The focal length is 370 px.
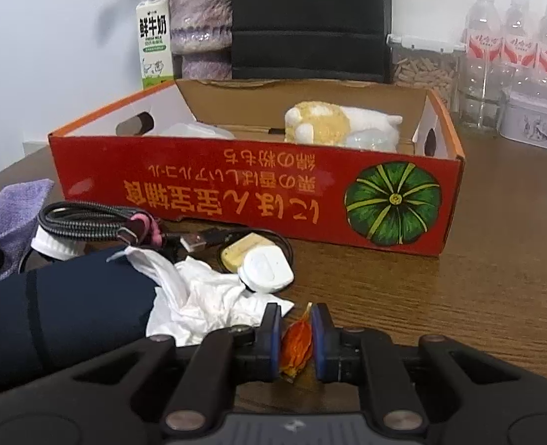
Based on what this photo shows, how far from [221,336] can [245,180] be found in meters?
0.158

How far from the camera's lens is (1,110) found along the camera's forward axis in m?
1.132

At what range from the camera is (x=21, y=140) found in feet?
3.778

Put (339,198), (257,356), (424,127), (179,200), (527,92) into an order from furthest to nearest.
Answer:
(527,92) → (424,127) → (179,200) → (339,198) → (257,356)

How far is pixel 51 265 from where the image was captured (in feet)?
0.583

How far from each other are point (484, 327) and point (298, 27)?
20.24 inches

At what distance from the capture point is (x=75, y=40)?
0.839 meters

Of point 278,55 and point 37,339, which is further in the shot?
point 278,55

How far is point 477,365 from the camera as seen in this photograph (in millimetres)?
71

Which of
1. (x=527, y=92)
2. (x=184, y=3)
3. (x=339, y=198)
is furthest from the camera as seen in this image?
(x=184, y=3)

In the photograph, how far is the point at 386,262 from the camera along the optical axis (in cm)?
23.2

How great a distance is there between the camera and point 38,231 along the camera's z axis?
0.223 m

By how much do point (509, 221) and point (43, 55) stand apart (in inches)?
49.10

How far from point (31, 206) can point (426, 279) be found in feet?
0.911

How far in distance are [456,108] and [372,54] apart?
6.03 inches

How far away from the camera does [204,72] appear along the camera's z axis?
2.075ft

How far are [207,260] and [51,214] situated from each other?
4.58 inches

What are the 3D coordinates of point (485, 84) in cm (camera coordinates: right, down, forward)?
(31.1, -20.7, 45.5)

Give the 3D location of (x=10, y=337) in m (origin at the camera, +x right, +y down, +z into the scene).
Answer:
(-0.131, 0.056, 0.143)

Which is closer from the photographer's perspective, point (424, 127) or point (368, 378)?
point (368, 378)

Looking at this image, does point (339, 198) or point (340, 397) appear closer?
point (340, 397)

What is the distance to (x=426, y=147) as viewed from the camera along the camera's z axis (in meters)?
0.326

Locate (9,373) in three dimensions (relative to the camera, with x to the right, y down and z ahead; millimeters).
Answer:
(-137, 76, 142)
